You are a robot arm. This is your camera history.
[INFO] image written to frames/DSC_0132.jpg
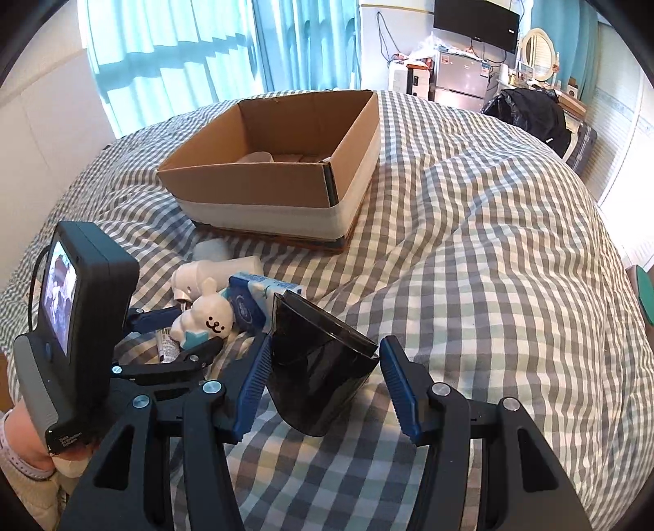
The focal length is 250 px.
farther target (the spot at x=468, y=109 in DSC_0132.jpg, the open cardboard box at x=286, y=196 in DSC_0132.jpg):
The spot at x=468, y=109 in DSC_0132.jpg
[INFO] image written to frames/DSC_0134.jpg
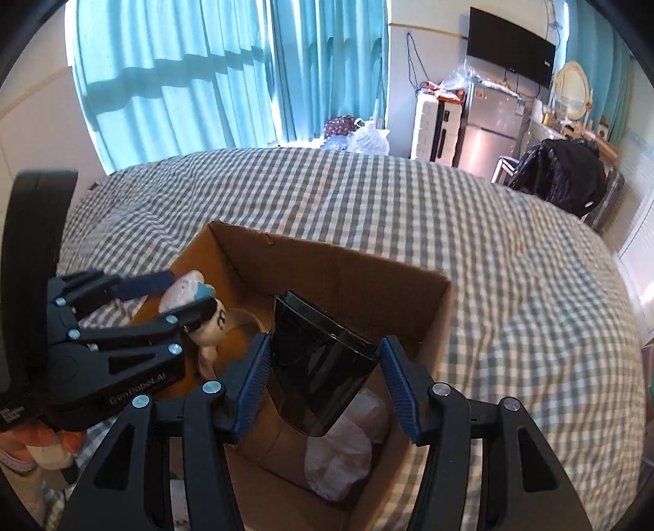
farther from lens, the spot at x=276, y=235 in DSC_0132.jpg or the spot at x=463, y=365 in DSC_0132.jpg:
The spot at x=276, y=235 in DSC_0132.jpg
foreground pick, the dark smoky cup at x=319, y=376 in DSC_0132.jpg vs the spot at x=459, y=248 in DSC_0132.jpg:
The dark smoky cup at x=319, y=376 in DSC_0132.jpg
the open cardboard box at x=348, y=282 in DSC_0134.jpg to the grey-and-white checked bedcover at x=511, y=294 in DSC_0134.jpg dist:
226 millimeters
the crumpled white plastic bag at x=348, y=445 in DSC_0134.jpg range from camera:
152 millimeters
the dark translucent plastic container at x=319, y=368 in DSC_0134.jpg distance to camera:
108 millimeters
